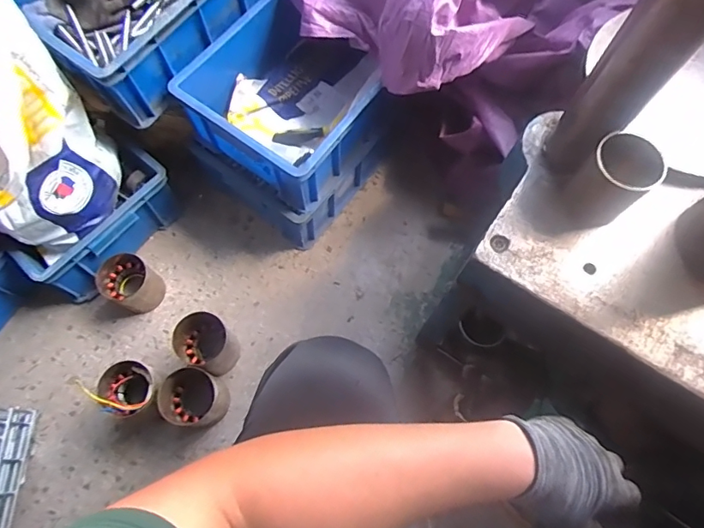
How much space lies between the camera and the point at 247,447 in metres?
0.40

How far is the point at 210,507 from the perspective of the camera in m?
0.34

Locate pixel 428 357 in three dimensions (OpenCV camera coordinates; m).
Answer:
(0.144, 0.175, 0.909)

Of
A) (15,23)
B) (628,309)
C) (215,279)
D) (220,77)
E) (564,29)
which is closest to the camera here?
(628,309)

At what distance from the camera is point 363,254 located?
101.6 cm

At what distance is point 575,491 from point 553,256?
0.24 metres

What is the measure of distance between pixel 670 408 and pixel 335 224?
0.69 metres

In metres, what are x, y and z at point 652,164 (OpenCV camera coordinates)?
(0.302, -0.101, 0.487)

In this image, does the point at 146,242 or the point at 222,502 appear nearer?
the point at 222,502

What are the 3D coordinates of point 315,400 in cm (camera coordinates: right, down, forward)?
(-3.6, 13.8, 48.8)

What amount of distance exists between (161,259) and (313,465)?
0.77 meters

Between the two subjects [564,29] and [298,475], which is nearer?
[298,475]

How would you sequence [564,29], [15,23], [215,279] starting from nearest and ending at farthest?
[15,23], [564,29], [215,279]

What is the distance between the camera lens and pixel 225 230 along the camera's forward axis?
3.369ft

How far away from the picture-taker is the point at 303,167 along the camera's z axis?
776 mm

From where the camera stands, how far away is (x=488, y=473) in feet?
1.28

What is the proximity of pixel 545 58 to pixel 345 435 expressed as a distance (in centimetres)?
69.2

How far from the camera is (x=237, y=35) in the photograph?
0.88m

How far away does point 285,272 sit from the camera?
1.00m

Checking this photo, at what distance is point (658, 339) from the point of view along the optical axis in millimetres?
512

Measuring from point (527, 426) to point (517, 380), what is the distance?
0.45 metres

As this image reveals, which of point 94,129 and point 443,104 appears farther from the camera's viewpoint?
point 443,104

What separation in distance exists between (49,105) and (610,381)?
3.305 feet
